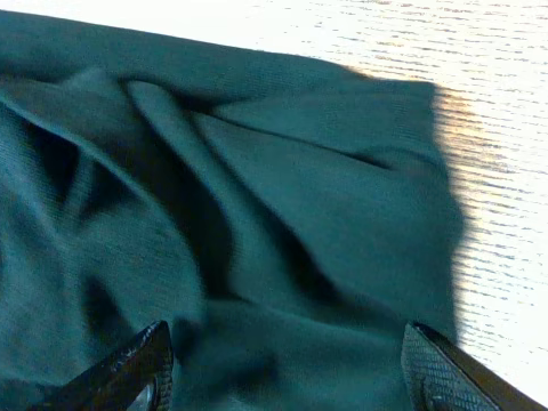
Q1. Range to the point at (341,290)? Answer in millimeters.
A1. Depth: 127 mm.

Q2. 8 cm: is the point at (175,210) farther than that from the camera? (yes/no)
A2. Yes.

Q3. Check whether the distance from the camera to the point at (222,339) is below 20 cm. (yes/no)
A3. Yes.

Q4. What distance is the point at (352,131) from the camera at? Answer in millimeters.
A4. Its depth is about 115 mm.

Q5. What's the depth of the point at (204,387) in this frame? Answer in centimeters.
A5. Maybe 15.1 cm.

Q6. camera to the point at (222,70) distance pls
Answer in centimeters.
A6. Maybe 12.9 cm.

